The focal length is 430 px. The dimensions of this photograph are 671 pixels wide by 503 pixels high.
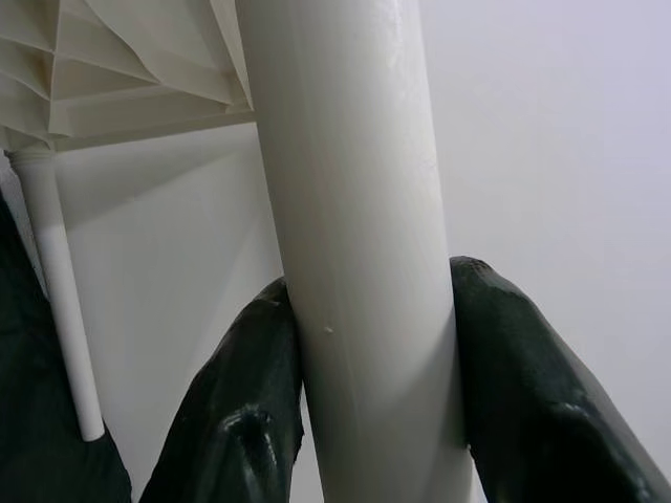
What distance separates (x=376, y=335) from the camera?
0.07 m

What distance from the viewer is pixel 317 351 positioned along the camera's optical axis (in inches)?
2.96

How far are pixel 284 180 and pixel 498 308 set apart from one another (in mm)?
42

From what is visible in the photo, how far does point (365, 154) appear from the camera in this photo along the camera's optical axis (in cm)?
6.8

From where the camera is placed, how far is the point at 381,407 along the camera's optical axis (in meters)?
0.07

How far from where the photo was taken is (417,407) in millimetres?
72

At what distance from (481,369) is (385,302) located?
19mm

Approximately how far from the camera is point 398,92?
0.07 m

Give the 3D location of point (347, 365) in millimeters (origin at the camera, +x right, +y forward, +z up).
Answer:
(3, 72, -21)

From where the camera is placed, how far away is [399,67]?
0.07 meters

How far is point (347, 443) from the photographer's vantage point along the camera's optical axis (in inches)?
2.98

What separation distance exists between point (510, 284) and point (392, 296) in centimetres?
2.6

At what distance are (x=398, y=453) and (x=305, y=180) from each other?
1.96 inches

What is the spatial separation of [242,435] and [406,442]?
30 mm

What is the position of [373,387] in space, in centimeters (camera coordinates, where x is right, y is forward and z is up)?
(0.7, 7.1, -2.4)

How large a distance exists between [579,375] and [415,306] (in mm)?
25

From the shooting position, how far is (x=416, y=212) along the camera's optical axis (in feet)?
0.23

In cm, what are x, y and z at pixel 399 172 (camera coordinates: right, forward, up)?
(1.1, 7.0, 1.2)
